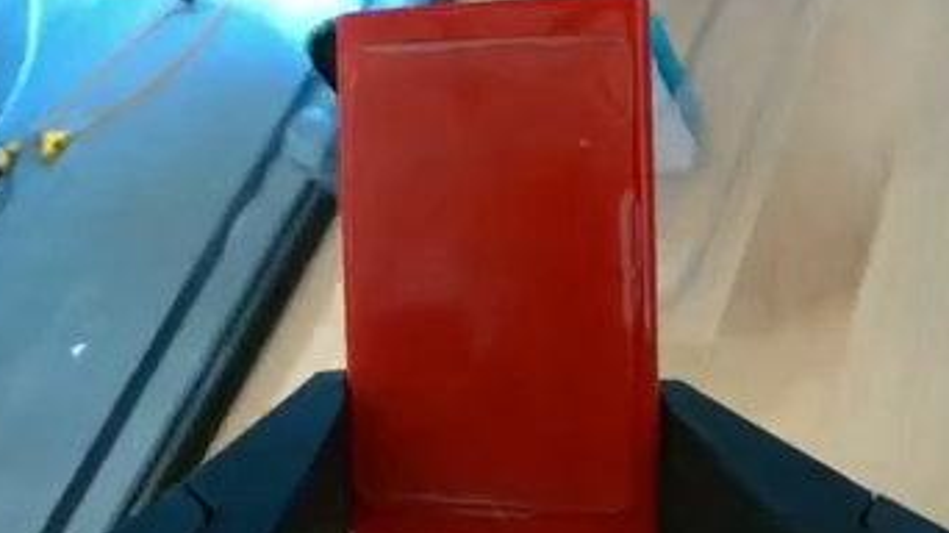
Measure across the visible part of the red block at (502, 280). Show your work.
Actual size ≈ 3.3 cm
Edge pixels: (346, 284), (654, 277)
Size in pixels = √((654 - 346)² + (284 - 277)²) = 308 px
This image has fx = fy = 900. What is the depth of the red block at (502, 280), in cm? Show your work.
Depth = focal length × actual size / size in pixels = 900 × 3.3 / 308 = 9.6 cm
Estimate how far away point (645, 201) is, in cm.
9.3
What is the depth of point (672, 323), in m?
0.379
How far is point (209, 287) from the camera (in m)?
2.041
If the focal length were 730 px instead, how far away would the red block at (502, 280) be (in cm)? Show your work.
Depth = focal length × actual size / size in pixels = 730 × 3.3 / 308 = 7.8 cm
